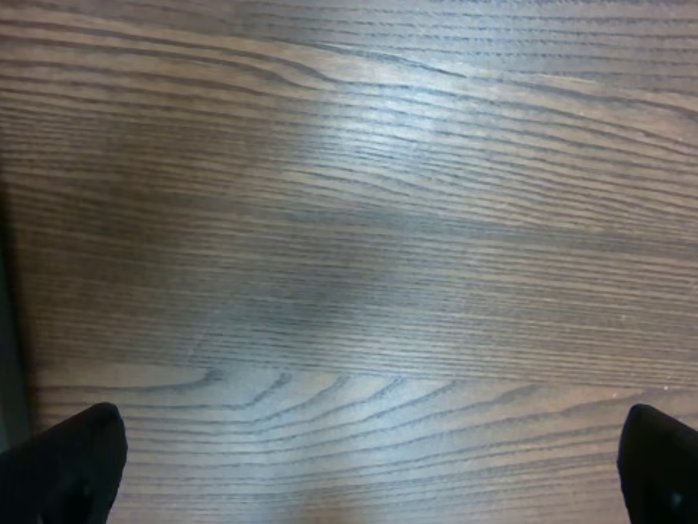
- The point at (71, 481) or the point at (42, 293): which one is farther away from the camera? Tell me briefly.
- The point at (42, 293) is farther.
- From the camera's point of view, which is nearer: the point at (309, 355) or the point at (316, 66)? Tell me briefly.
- It's the point at (316, 66).
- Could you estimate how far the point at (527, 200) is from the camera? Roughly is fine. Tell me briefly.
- Looks like 24 cm.
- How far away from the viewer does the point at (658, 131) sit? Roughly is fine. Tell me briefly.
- Around 23 cm.
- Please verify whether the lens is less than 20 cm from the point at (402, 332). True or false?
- False.
